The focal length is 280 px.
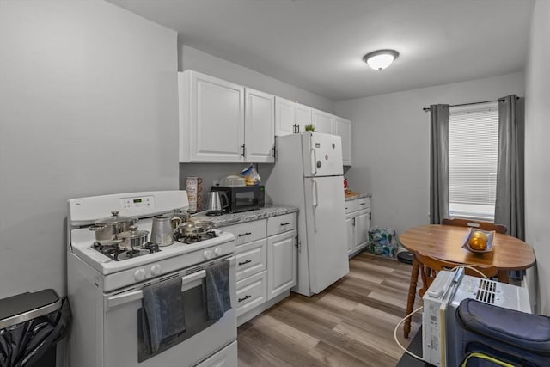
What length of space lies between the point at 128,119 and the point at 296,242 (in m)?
1.91

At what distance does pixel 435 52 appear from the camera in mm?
2727

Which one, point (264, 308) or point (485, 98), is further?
point (485, 98)

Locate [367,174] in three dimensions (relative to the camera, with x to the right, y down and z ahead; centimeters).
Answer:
(151, -16, 452)

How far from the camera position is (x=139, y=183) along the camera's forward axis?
207 cm

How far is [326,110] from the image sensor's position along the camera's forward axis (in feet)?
15.1

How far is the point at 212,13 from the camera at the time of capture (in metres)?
2.04

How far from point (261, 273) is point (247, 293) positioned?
22 cm

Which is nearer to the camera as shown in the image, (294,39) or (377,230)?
(294,39)

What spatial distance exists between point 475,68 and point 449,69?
0.92 ft

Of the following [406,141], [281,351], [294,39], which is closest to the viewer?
[281,351]

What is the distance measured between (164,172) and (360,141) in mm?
3352

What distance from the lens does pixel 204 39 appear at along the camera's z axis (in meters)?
2.44

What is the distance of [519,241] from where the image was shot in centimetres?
207

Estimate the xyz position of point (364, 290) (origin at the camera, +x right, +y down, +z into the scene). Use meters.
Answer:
(0.97, 1.16, 2.97)

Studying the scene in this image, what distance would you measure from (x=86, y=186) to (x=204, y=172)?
1090 mm

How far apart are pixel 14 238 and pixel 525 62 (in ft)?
15.0

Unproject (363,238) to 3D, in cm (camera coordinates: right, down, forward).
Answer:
(137, 85, 423)

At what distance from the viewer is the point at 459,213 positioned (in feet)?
12.2

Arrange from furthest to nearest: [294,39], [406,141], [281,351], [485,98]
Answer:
[406,141] → [485,98] → [294,39] → [281,351]

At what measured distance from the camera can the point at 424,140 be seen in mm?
3930

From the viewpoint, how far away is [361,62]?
298 centimetres
